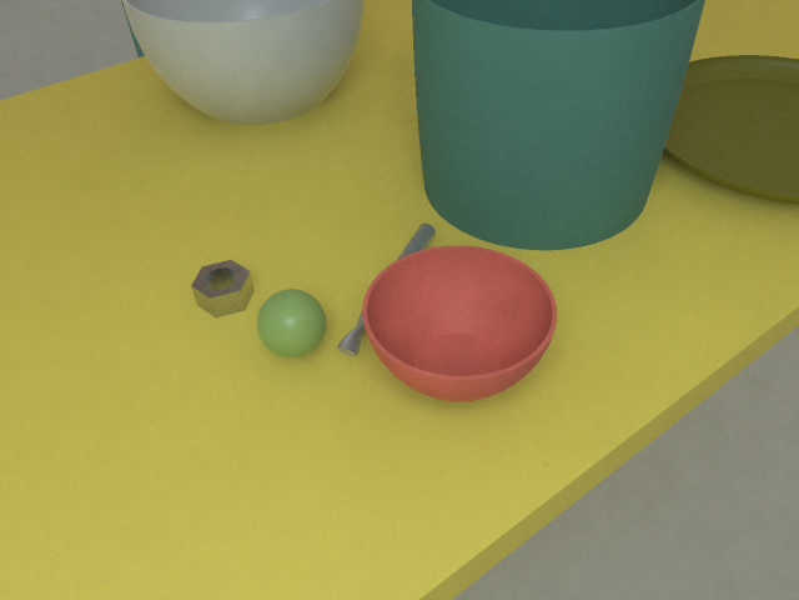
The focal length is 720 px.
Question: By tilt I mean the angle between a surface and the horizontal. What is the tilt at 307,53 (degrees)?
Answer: 81°

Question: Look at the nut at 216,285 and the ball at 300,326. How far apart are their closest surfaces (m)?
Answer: 0.029 meters

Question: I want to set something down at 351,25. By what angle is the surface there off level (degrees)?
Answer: 82°

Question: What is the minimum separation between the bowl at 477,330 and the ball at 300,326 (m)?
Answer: 0.031 meters

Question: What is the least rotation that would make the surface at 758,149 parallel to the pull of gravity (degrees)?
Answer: 90°

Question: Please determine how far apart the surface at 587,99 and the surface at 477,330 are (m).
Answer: 0.144 meters

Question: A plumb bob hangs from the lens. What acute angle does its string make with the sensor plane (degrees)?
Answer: 43°

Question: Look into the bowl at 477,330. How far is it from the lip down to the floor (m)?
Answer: 0.045 meters

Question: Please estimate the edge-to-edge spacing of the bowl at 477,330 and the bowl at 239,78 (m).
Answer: 0.232 meters

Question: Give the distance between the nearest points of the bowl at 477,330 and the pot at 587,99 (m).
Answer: 0.063 meters

